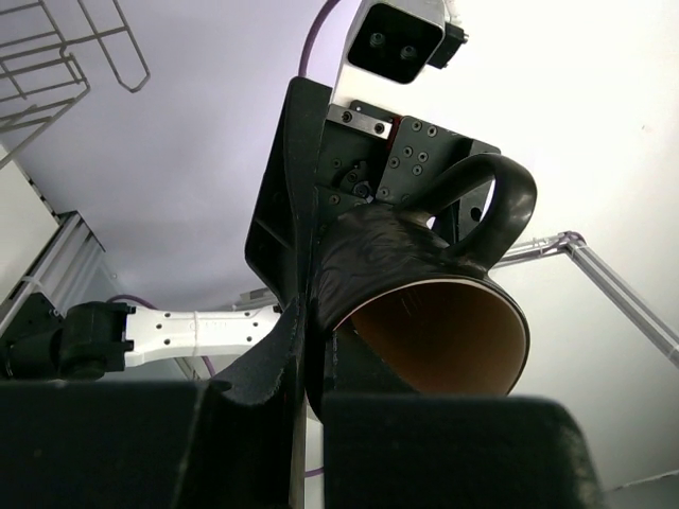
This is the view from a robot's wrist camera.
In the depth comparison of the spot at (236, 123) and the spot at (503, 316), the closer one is the spot at (503, 316).
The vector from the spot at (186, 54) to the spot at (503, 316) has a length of 61 centimetres.
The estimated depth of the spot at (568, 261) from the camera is 96 centimetres.
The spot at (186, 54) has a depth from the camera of 58 centimetres.
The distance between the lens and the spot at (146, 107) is 62 centimetres.
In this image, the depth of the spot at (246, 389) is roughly 7 centimetres.
